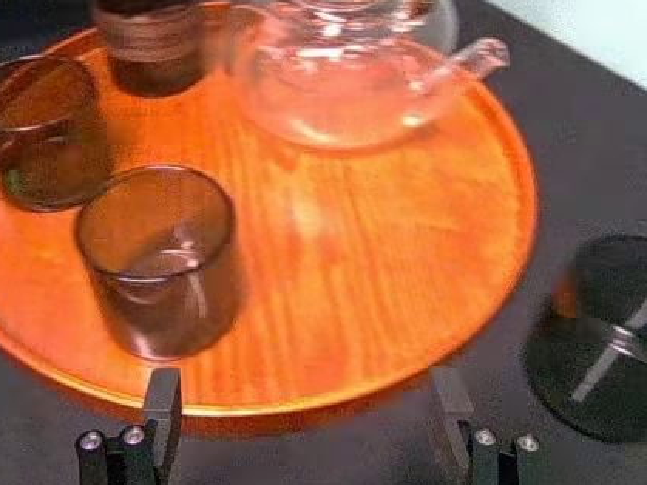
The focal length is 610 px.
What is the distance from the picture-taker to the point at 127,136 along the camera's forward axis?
1.202 ft

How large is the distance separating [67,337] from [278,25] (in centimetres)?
19.7

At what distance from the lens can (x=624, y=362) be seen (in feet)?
0.745

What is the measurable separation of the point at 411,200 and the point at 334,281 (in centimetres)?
7.4

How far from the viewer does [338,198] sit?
13.45 inches

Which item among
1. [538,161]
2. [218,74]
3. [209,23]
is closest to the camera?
[538,161]

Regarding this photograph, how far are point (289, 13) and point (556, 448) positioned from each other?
249 millimetres

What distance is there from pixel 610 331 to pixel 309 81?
0.640ft

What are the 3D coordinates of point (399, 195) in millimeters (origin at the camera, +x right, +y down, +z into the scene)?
(42, -27, 345)

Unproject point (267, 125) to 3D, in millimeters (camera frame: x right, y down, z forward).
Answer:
(-33, -70, 358)

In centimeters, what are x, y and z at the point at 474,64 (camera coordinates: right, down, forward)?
(7.6, -9.0, 30.7)

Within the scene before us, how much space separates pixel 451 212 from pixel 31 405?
0.228 m

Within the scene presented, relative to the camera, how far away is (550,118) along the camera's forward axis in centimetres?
40.7

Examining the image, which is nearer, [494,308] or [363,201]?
[494,308]

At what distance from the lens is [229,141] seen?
0.368 metres

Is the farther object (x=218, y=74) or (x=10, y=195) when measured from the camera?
(x=218, y=74)

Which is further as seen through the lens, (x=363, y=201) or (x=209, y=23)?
(x=209, y=23)

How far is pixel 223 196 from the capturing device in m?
0.255

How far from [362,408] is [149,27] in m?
0.250

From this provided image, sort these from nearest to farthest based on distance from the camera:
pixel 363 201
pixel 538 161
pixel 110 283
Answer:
pixel 110 283, pixel 363 201, pixel 538 161

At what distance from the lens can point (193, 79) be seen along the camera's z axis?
40.0 centimetres

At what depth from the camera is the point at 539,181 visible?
1.199 feet

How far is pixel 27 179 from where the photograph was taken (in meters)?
0.300
